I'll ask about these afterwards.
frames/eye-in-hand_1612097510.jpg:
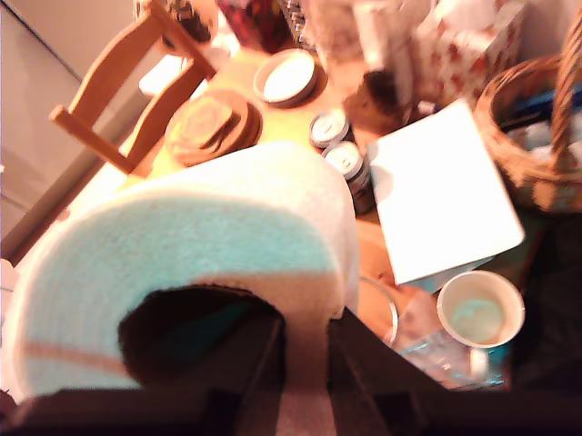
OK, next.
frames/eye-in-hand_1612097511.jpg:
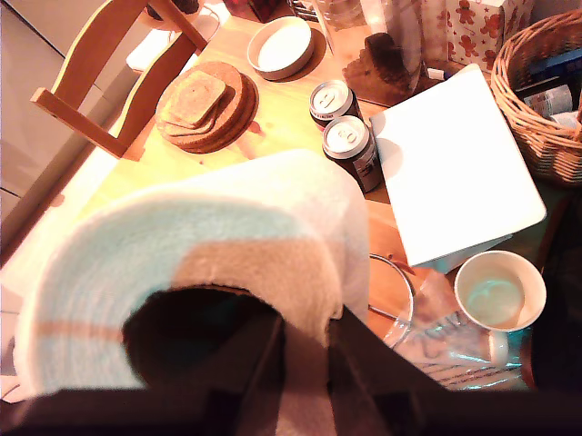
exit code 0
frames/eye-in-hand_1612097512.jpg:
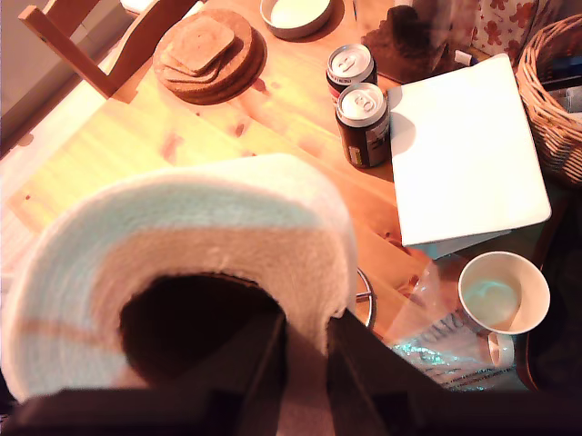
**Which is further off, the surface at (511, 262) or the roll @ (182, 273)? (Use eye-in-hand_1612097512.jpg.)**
the surface at (511, 262)

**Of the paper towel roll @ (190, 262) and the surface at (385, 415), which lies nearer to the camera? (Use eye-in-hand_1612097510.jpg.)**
the surface at (385, 415)

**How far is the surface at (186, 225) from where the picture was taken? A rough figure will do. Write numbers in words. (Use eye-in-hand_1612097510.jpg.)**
four inches

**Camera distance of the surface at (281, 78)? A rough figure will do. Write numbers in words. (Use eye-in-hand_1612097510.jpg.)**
thirty-three inches

